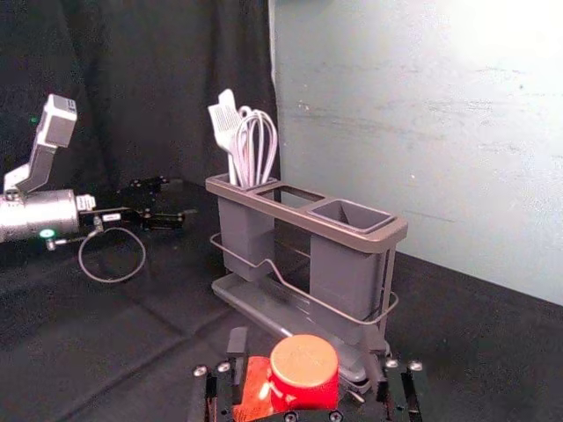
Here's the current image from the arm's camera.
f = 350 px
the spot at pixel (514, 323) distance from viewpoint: 411 millimetres
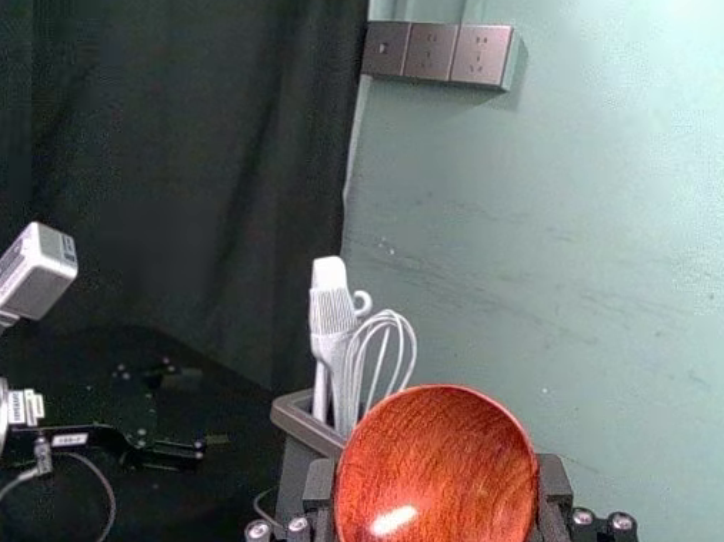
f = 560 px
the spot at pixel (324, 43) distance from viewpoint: 913 millimetres
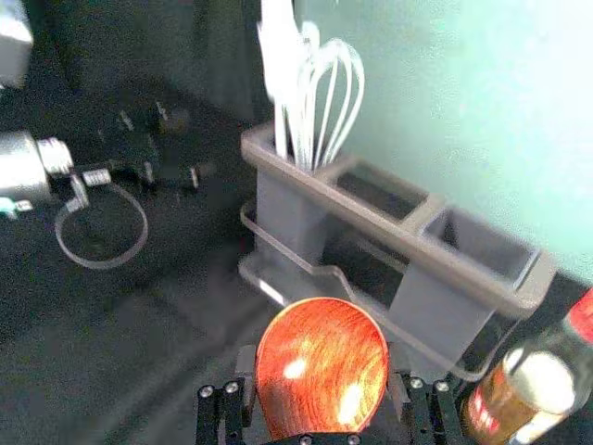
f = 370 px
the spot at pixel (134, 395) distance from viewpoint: 304 millimetres
